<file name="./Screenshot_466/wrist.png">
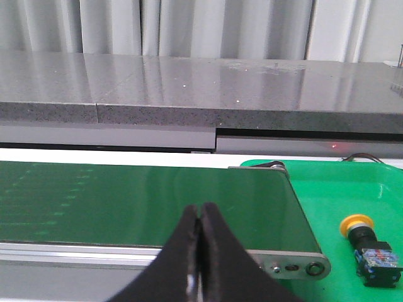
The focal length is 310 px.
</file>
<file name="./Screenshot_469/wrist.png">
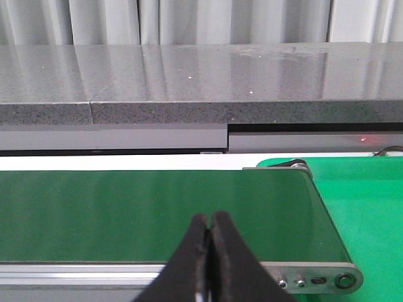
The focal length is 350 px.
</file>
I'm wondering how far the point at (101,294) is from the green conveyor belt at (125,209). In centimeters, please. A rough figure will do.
8 cm

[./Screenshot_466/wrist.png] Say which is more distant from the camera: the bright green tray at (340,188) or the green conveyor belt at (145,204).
the bright green tray

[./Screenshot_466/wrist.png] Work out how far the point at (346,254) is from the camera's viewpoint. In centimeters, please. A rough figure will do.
37 cm

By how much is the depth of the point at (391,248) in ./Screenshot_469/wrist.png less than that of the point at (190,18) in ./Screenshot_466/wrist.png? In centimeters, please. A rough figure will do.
72 cm

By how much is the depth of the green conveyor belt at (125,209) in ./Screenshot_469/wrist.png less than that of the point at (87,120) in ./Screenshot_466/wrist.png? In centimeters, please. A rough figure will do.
24 cm

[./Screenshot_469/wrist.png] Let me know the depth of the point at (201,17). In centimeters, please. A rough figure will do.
110 cm

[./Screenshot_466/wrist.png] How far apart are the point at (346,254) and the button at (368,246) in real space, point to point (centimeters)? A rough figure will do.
4 cm

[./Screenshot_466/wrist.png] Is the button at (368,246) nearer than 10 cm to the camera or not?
no

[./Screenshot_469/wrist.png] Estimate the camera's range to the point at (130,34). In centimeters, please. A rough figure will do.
109 cm

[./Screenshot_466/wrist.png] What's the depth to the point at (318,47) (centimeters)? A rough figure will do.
111 cm

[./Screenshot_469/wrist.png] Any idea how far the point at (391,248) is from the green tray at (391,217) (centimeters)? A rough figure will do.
6 cm

